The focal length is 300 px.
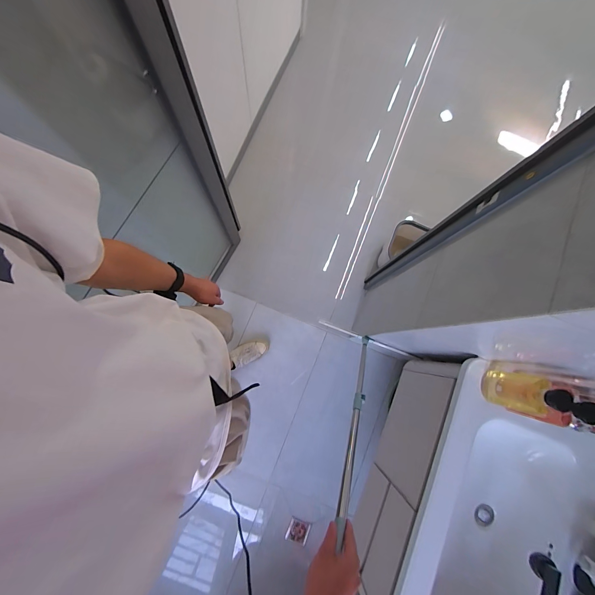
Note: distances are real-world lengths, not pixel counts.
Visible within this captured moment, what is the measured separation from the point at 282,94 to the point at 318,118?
0.968 feet

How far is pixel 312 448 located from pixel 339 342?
61.2 centimetres

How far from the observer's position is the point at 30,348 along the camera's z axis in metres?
0.20

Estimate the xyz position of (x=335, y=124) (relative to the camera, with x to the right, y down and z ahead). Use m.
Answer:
(0.264, -1.190, 2.051)

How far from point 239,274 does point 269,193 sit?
25.74 inches

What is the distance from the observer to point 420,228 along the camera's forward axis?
1.53m

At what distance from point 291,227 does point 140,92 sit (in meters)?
1.06

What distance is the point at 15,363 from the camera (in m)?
0.19

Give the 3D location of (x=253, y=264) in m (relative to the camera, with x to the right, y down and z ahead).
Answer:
(-0.269, -0.202, 1.843)

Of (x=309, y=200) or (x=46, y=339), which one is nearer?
(x=46, y=339)

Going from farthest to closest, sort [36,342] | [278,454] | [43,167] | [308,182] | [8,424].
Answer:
[308,182], [278,454], [43,167], [36,342], [8,424]

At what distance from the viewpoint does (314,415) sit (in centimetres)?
172.4

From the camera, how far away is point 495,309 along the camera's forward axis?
20.74 inches

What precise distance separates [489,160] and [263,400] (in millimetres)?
2142

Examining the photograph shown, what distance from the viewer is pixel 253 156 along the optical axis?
2.06 meters

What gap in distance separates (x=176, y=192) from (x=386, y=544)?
4.073 feet

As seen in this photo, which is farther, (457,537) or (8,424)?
(457,537)

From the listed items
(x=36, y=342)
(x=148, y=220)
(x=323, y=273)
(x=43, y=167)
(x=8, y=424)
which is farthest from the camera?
(x=323, y=273)

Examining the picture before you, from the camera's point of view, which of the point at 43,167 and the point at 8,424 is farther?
the point at 43,167

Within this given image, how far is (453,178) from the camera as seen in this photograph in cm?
176.9

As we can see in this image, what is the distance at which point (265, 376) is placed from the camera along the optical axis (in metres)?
1.75

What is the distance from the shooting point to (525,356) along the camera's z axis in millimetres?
762

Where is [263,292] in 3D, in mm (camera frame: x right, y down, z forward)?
(-198, -29, 1738)
